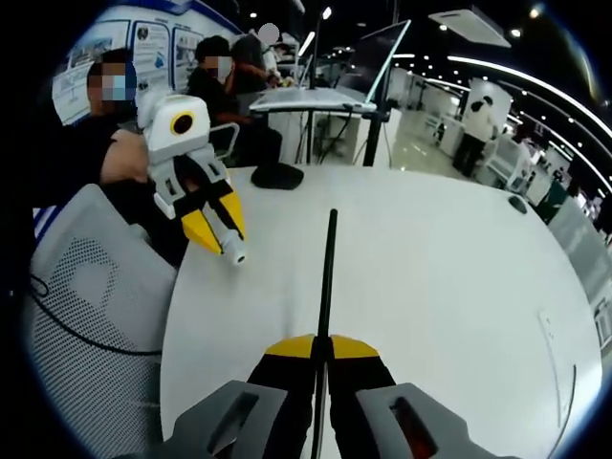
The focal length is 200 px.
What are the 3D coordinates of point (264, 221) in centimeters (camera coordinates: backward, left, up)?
(-29.5, 7.3, 2.3)

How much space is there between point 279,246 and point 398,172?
364 millimetres

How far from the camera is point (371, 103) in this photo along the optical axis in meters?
0.351

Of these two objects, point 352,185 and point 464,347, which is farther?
point 352,185

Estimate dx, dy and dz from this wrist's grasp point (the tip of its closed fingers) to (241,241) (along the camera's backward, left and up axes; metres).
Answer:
(-0.049, 0.069, 0.058)

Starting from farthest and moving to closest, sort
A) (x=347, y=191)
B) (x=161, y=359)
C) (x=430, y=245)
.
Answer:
(x=347, y=191) > (x=430, y=245) > (x=161, y=359)

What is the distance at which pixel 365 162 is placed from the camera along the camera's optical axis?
0.610 meters

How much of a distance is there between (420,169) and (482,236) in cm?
244.2

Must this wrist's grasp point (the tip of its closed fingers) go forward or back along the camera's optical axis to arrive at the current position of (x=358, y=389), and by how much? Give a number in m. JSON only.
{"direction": "back", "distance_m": 0.072}

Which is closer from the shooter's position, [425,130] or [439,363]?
[439,363]

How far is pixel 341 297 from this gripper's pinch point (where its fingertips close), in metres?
0.094

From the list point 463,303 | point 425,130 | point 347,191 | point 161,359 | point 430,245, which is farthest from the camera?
point 425,130

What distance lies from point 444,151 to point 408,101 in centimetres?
226.6

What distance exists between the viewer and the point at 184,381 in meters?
0.128

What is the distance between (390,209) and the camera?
339mm

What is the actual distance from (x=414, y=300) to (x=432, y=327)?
4.1 centimetres

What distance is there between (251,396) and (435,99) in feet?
19.158

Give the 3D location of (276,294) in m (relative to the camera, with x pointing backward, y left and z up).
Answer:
(-0.213, 0.040, -0.062)

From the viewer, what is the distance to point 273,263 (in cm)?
24.2

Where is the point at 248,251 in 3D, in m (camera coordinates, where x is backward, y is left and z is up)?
(-0.253, 0.085, -0.018)

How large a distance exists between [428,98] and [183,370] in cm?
594.3

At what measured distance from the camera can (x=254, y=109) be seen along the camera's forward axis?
35.1 cm

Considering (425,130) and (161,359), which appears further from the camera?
(425,130)

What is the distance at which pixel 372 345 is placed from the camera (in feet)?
0.579

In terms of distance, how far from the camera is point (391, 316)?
20.0 cm

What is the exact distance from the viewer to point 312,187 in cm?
36.9

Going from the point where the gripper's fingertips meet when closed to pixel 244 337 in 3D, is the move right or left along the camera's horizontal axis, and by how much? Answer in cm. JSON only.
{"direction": "left", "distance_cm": 7.3}
